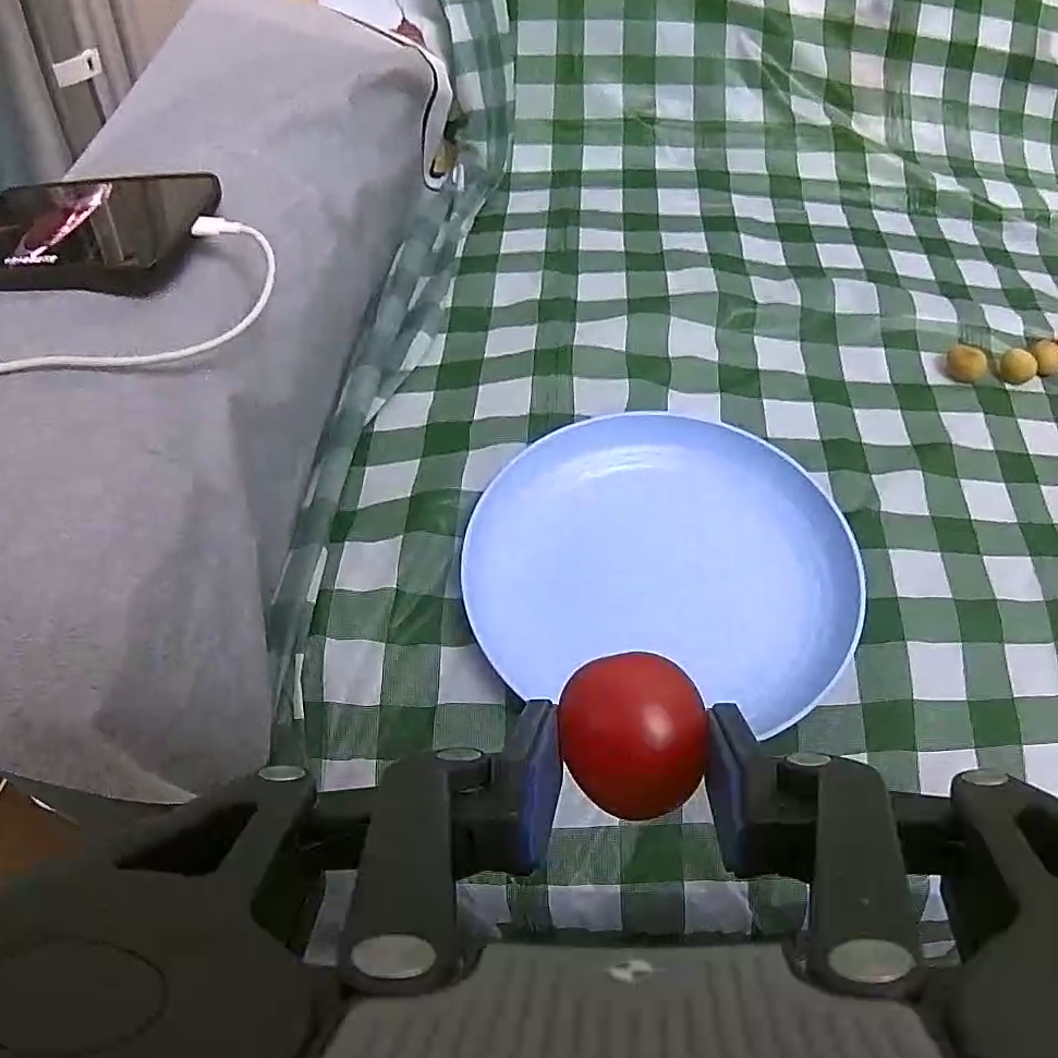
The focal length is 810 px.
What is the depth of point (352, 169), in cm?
42.7
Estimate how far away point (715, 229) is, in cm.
59.1
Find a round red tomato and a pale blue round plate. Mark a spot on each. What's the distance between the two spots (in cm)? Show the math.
Round red tomato: pixel (632, 733), depth ≈ 13.3 cm
Pale blue round plate: pixel (659, 515), depth ≈ 42.7 cm
Gap across the image ≈ 4.1 cm
Depth gap = 42.7 − 13.3 = 29.4 cm
Straight-line distance = √(gap across the image² + depth gap²) = √(4.1² + 29.4²) = 29.7 cm
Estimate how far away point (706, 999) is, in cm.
5.5
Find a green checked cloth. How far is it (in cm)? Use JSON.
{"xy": [877, 123], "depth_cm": 63.6}
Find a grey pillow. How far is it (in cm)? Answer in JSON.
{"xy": [113, 507], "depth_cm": 25.4}
